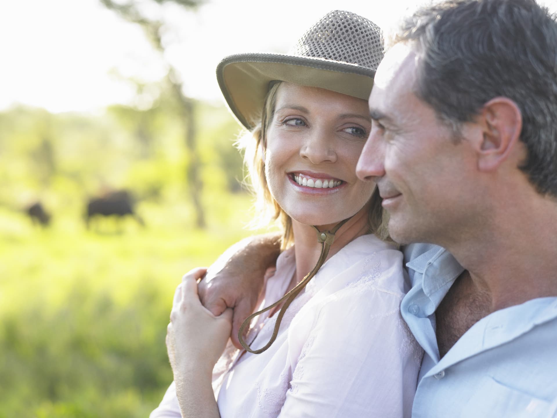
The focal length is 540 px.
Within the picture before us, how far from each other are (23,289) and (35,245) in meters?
5.61

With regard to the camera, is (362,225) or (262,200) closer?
(362,225)

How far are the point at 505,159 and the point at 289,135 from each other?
2.62 ft

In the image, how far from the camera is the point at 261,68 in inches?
79.0

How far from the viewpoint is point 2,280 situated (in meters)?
8.21

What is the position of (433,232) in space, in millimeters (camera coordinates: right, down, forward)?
(435, 65, 1518)

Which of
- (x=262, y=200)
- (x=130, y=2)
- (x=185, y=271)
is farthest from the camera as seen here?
(x=130, y=2)

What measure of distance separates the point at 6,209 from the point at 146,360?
17863 millimetres

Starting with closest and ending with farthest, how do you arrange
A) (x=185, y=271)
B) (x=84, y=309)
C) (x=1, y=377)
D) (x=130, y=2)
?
(x=1, y=377)
(x=84, y=309)
(x=185, y=271)
(x=130, y=2)

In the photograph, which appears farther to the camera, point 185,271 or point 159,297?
point 185,271

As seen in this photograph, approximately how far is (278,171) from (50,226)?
16026 mm

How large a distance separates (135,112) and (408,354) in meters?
22.6

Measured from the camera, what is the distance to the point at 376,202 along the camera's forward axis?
205 cm

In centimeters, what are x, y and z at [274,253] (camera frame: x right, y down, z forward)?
(-2, 21, 253)

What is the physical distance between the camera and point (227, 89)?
234 centimetres

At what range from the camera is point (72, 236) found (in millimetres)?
14148

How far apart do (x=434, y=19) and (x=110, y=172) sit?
38787 mm

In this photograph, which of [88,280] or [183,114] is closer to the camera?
[88,280]

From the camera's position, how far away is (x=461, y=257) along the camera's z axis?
155 cm

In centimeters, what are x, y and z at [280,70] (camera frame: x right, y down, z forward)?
(1, -50, 194)

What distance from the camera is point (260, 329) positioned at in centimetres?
209

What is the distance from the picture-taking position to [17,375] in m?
5.35

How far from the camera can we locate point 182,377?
1.96 m
